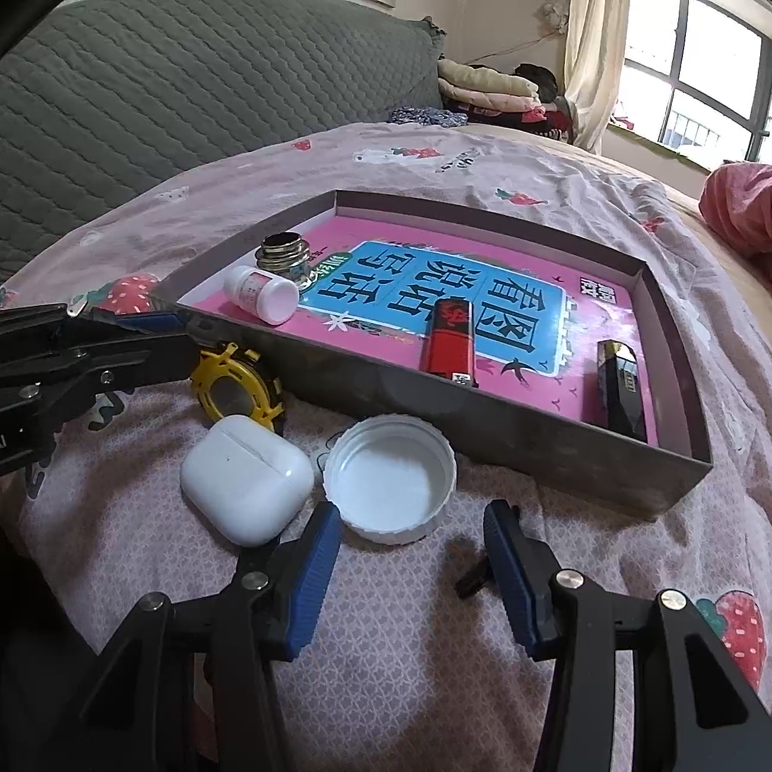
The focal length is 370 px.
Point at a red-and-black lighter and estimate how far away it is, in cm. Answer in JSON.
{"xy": [449, 342], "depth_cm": 17.4}
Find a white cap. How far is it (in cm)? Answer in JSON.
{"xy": [390, 478], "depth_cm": 14.0}
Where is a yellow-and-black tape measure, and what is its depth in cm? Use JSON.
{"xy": [237, 386], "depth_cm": 14.8}
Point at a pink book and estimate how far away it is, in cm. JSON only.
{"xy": [603, 309], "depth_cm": 23.6}
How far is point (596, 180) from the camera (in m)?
0.566
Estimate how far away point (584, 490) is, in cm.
14.1
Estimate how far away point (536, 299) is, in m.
0.234
